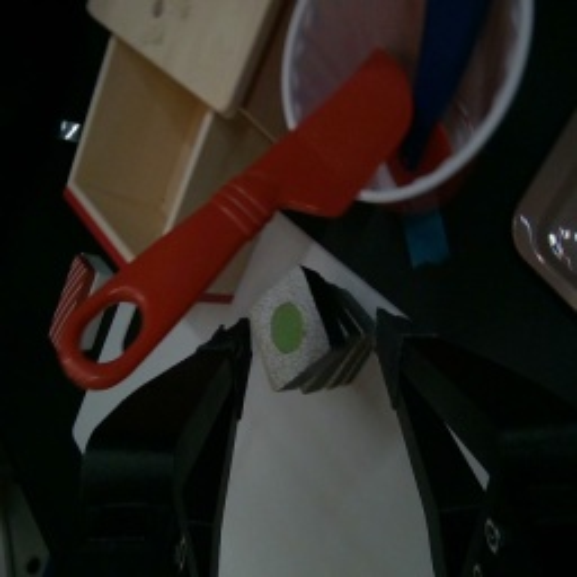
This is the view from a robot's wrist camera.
Measured from the camera, is the point at (557, 28) farther than the point at (34, 341)? Return a boolean.
Answer: false
What depth would a depth sensor at the camera report for the point at (537, 393) in mm? No need to be exact. Say it as you would aloud.
Answer: seventy-nine millimetres
What's the distance to the point at (300, 409) from the camera position in mm? No need to be exact. Say it as you would aloud.
Answer: two hundred fifty-five millimetres
Need to know the nearer one: the point at (147, 402) or the point at (316, 555).
Answer: the point at (147, 402)
